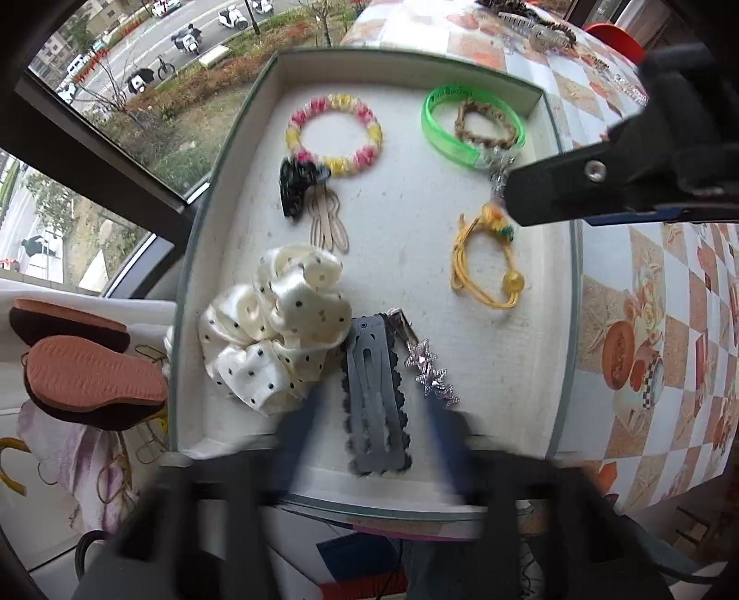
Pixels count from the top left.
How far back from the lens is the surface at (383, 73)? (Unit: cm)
16.3 cm

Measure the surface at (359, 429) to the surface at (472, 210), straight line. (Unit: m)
0.141 m

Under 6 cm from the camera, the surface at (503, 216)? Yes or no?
no

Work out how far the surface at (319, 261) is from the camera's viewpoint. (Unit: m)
0.120 m

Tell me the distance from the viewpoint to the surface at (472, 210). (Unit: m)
0.161 m

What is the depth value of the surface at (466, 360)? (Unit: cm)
15.4 cm

